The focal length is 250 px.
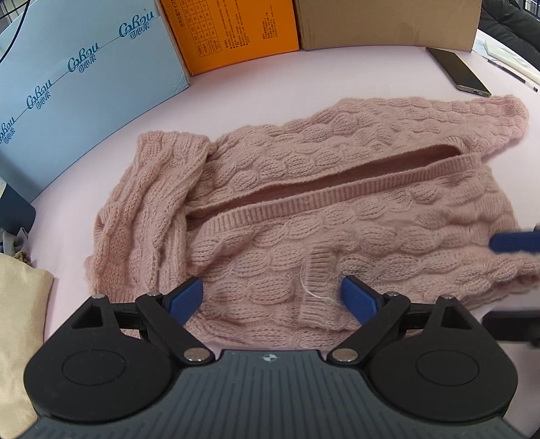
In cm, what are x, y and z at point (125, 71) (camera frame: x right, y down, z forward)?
(-20.6, -21.1, 26.1)

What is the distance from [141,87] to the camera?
298mm

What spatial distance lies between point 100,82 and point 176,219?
266 millimetres

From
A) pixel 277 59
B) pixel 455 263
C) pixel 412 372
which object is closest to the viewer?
pixel 412 372

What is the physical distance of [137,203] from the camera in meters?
0.18

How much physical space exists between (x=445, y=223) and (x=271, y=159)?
14.6 centimetres

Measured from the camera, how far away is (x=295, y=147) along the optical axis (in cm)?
21.1

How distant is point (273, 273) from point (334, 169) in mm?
93

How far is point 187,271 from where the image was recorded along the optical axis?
6.56 inches

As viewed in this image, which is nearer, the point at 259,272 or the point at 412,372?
the point at 412,372

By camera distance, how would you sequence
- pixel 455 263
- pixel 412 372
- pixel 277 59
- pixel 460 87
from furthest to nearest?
pixel 277 59, pixel 460 87, pixel 455 263, pixel 412 372

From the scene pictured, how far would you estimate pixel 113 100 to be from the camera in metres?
0.28

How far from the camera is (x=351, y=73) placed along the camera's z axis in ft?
0.97

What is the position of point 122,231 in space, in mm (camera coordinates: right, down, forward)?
(-117, 8, 171)

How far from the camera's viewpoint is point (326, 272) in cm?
15.7

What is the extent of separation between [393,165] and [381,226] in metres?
0.06

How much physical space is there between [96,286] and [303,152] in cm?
19.7

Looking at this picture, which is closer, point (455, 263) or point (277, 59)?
point (455, 263)

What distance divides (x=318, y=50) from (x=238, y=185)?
0.32 metres

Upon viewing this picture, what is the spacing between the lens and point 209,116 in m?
0.29

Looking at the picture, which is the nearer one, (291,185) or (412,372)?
(412,372)

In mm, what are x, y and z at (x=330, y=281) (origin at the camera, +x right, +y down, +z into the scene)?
(37, 38, 154)

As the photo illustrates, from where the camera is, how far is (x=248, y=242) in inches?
7.06
